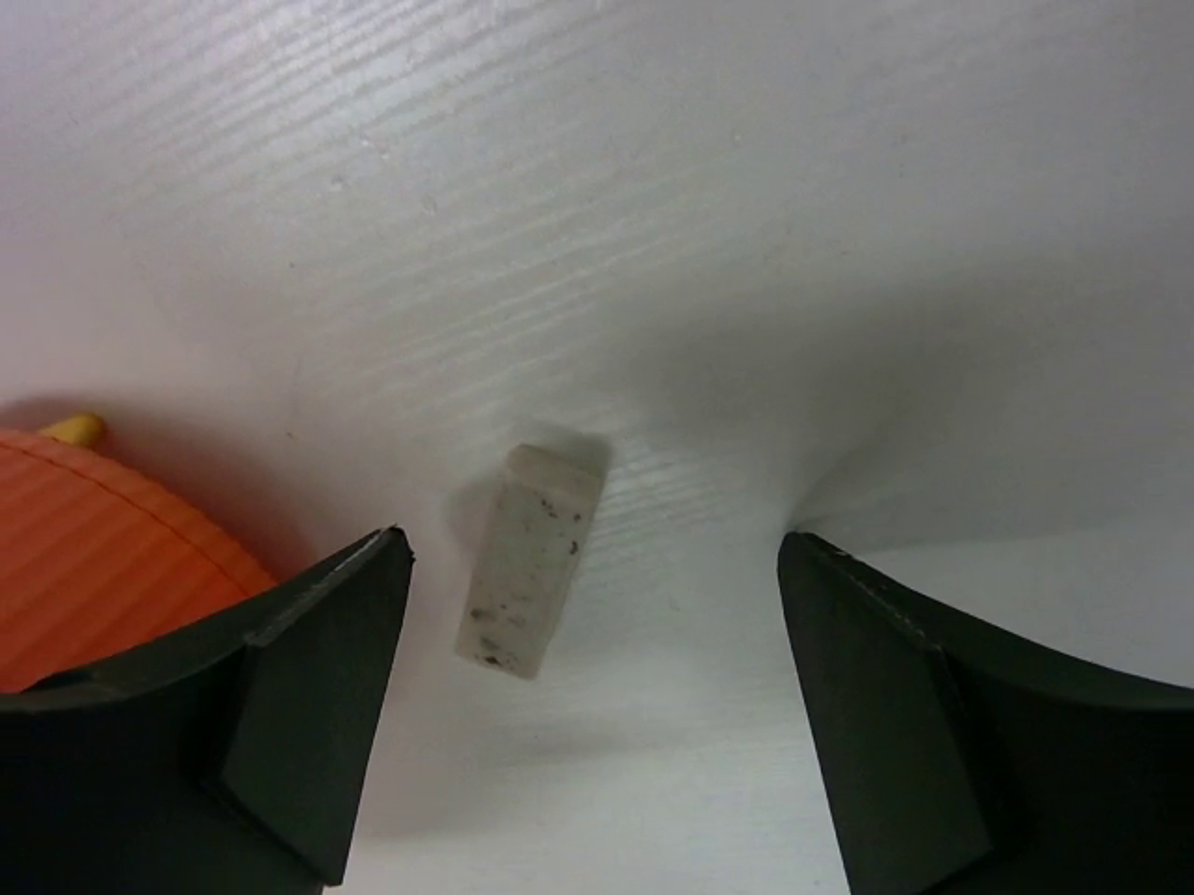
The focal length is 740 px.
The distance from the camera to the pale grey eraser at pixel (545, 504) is 0.145 m.
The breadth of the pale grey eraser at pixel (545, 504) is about 0.020 m.
